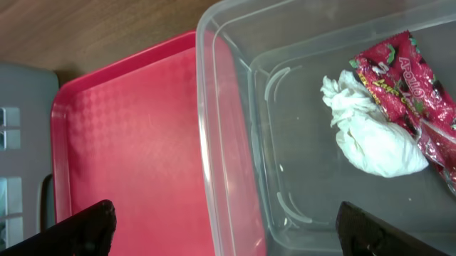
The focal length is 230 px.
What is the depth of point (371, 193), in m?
0.19
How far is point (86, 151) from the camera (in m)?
0.33
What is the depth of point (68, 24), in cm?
37.1
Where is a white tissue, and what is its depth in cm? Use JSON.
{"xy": [377, 145], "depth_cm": 15.8}
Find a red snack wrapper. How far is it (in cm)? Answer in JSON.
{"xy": [415, 102], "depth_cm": 17.4}
